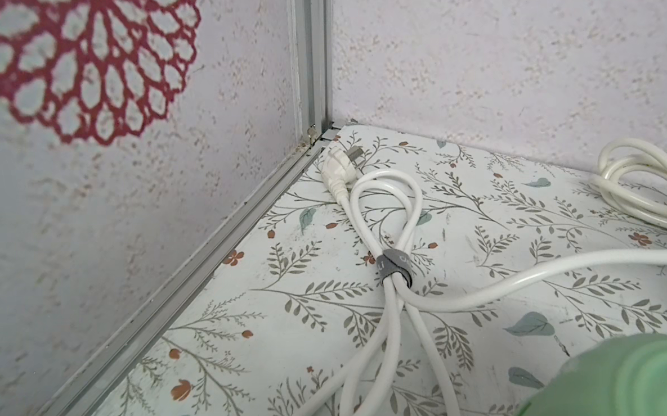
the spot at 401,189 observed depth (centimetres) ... 33.9
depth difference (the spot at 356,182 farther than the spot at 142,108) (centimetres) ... 5.2
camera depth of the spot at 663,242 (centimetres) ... 27.9
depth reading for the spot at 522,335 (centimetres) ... 22.4
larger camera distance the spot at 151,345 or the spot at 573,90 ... spot at 573,90
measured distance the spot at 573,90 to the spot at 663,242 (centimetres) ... 15.5
